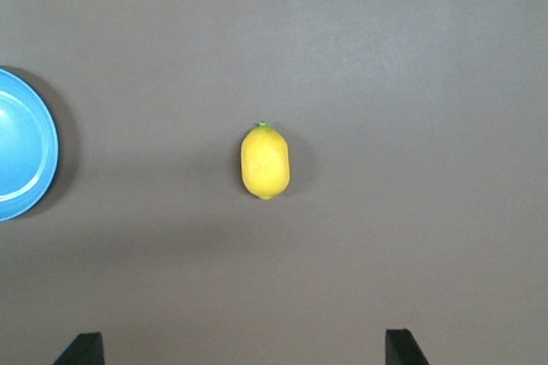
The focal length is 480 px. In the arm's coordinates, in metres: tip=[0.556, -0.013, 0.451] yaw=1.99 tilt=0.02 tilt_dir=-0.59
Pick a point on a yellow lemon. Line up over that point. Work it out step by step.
Yellow lemon: at (265, 149)
Where the gripper would land: (271, 170)
Error right in the picture ≈ -0.006 m
Error up in the picture ≈ 0.025 m
Picture right, in the arm's axes = (cos(yaw), sin(yaw)) = (cos(1.99), sin(1.99)) = (-0.407, 0.913)
Picture up, in the arm's axes = (-sin(yaw), cos(yaw)) = (-0.913, -0.407)
Move = error right × picture right + error up × picture up = -0.006 × (-0.407, 0.913) + 0.025 × (-0.913, -0.407) = (-0.020, -0.016) m
Target = tip + move = (0.556, -0.013) + (-0.020, -0.016) = (0.536, -0.029) m
Distance to move = √((-0.020)² + (-0.016)²) = 0.026 m
Lined up already (within 0.02 m)? 0.026 ≥ 0.02, so no
